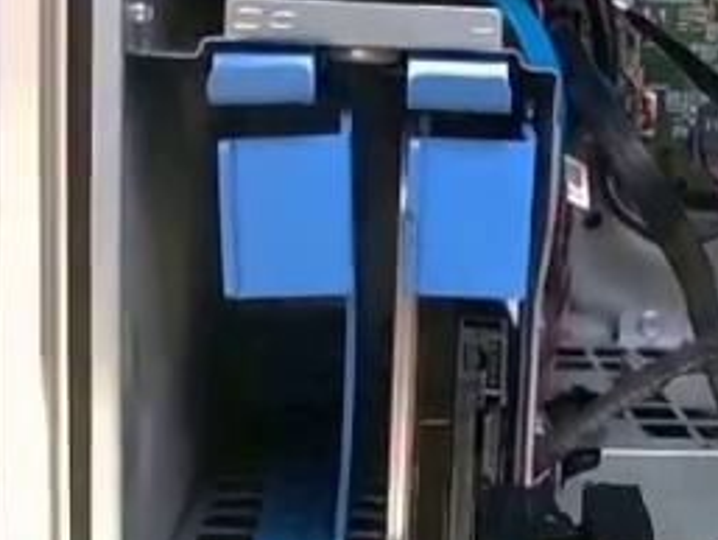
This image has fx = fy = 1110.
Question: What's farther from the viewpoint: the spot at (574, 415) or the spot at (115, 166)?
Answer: I'd go with the spot at (574, 415).

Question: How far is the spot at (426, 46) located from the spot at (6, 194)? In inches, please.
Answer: My estimate is 8.2 inches.

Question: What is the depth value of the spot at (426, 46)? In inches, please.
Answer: I'd estimate 6.9 inches.

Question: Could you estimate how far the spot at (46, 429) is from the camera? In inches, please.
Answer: It's 14.2 inches away.

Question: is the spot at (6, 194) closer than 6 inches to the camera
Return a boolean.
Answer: False

